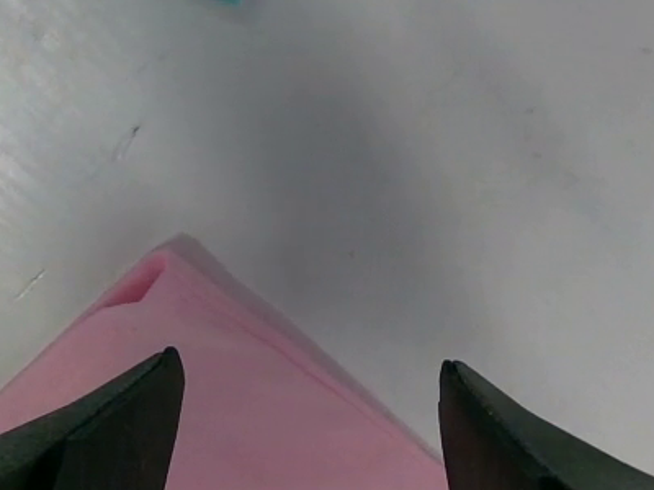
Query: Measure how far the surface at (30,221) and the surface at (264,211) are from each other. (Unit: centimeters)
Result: 7.1 cm
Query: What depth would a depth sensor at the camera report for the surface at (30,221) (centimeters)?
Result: 19.3 cm
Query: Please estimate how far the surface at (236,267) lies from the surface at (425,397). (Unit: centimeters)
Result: 9.7 cm
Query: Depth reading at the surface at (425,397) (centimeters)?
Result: 25.4 cm
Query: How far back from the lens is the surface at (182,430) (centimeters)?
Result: 23.3 cm
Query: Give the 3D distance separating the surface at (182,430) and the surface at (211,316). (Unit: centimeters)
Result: 4.9 cm
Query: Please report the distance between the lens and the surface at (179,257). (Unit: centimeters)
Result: 20.8 cm
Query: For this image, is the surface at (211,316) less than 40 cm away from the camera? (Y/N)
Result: Y
